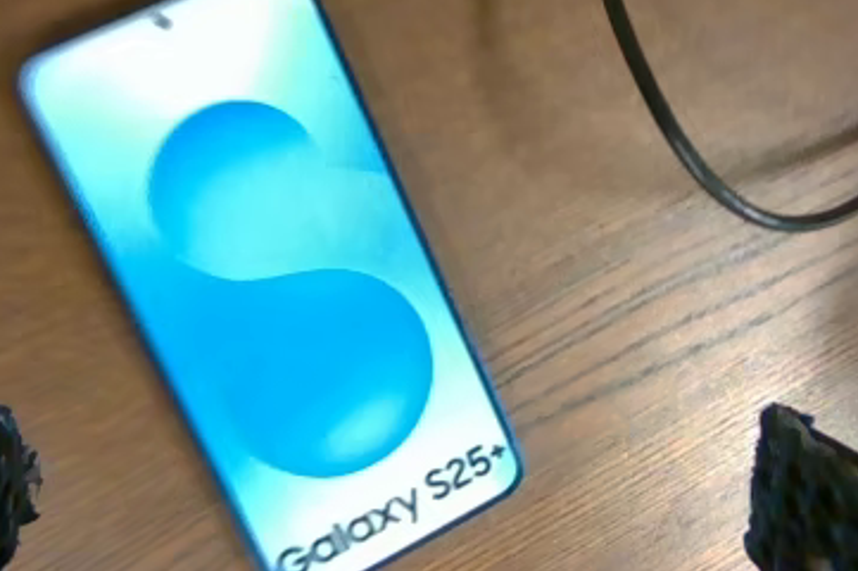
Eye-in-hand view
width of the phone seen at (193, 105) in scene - 0.075 metres
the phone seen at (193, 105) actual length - 0.156 metres
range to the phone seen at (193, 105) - 0.189 metres
